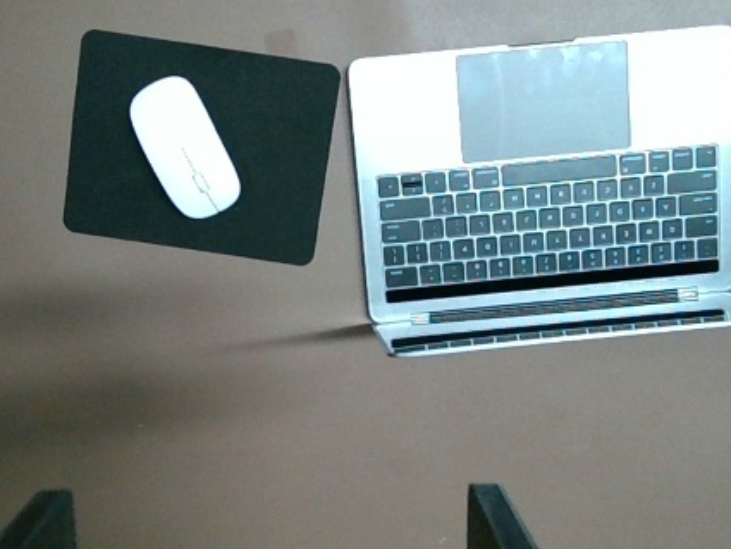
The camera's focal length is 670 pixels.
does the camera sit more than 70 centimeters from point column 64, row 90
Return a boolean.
false

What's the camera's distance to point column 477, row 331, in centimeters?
54.6

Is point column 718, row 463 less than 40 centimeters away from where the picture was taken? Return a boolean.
false

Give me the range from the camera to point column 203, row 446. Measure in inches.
22.2

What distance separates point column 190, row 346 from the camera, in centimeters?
54.8

